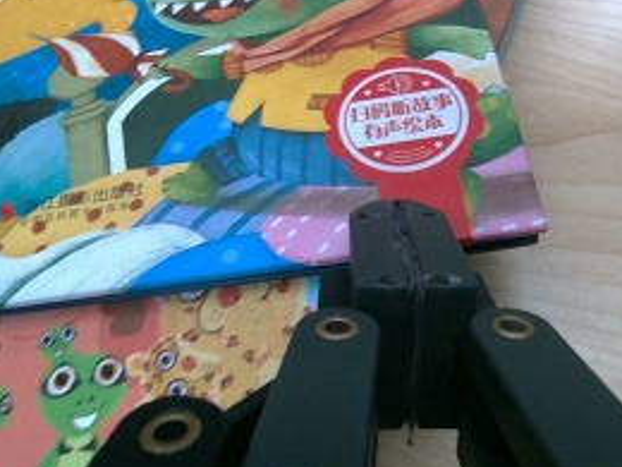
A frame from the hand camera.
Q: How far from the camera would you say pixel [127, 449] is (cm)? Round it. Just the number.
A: 5
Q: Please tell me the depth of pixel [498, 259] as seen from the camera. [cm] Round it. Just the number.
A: 13
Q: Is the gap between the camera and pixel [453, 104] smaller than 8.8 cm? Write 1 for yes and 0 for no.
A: 0
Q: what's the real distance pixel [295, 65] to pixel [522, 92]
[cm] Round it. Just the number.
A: 7
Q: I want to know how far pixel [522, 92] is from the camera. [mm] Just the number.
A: 152
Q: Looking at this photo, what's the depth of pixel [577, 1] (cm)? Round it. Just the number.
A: 16
